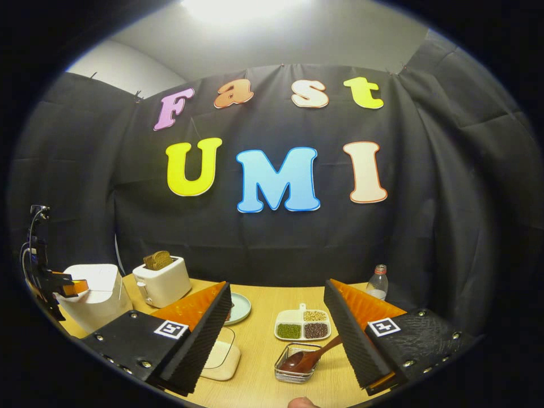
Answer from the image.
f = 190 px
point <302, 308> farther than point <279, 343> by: 15.2cm.
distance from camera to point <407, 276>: 52.6cm.
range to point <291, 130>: 73.9cm.
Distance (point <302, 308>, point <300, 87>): 108.9cm.
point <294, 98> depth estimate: 74.8cm.
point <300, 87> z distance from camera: 74.9cm.
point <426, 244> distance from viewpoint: 49.6cm.
